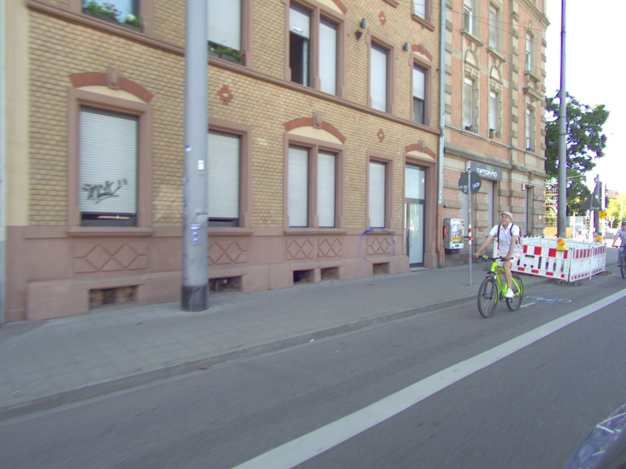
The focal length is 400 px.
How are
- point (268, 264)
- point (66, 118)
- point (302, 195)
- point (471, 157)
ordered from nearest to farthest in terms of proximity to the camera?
point (66, 118), point (268, 264), point (302, 195), point (471, 157)

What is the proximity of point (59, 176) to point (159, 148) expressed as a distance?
1.72m

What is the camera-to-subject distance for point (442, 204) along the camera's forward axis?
14092 millimetres

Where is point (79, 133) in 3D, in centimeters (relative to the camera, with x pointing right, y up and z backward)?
(-383, 159, -635)

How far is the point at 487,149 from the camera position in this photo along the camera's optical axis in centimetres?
1679

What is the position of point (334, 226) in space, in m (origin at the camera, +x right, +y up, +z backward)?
(0.55, 0.18, -10.48)

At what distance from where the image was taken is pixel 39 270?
5.85m

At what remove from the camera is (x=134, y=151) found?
22.9ft

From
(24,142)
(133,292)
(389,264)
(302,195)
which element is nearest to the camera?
(24,142)

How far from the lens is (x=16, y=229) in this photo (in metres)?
5.62

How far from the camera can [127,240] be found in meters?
6.76

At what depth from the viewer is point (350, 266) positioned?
35.4ft

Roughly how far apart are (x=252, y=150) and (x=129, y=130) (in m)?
2.55

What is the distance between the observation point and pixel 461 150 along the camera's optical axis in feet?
48.7

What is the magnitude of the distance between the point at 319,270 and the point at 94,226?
526 centimetres

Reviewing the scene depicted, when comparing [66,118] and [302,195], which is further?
[302,195]

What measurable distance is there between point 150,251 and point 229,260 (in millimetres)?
1672

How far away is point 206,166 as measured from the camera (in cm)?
801

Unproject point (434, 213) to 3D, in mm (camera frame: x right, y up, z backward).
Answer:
(4122, 678, -14070)

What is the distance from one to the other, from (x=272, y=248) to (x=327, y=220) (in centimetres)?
205

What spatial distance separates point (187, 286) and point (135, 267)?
3.47ft

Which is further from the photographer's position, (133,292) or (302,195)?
(302,195)

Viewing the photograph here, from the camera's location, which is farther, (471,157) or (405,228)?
(471,157)
